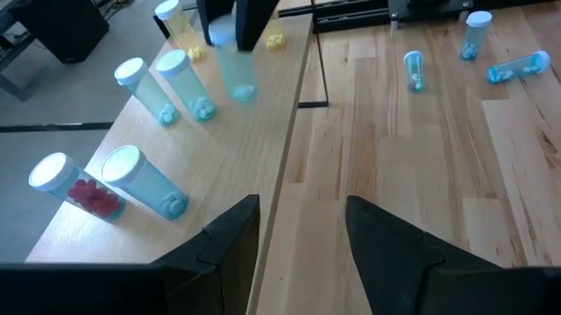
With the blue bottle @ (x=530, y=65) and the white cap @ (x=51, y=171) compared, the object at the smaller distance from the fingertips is the white cap.
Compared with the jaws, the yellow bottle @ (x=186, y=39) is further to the left in the image.
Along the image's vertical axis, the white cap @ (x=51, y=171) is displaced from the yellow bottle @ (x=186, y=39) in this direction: down.
